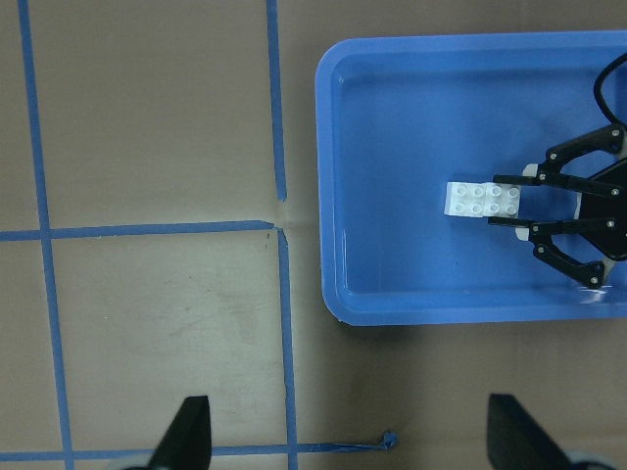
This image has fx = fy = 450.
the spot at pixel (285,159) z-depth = 0.45 m
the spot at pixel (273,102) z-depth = 0.45 m
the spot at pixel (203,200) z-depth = 0.46 m
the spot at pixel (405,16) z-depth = 0.44 m
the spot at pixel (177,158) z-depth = 0.45 m
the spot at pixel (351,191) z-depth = 0.45 m
